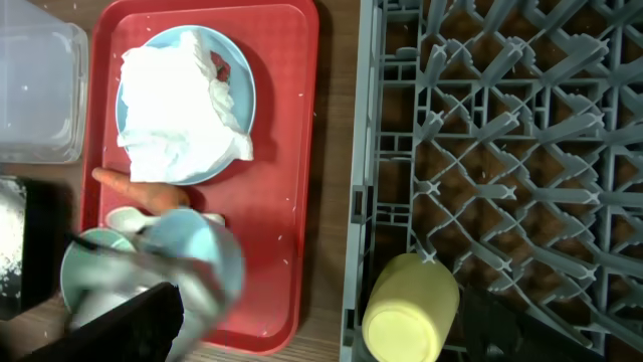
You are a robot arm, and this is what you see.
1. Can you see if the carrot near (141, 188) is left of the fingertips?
yes
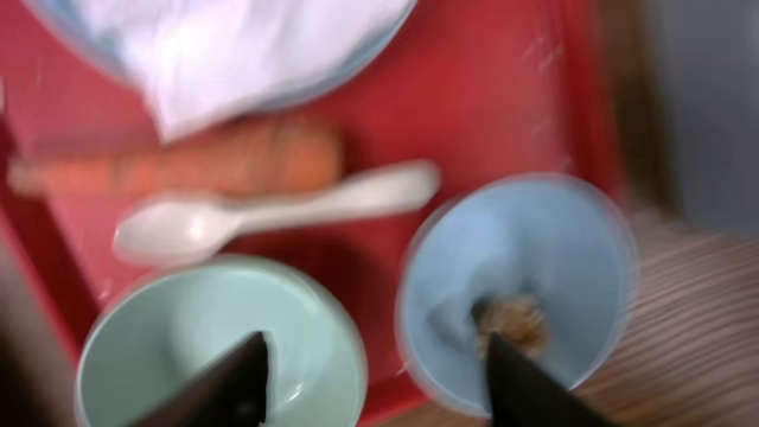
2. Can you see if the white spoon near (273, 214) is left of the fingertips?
yes
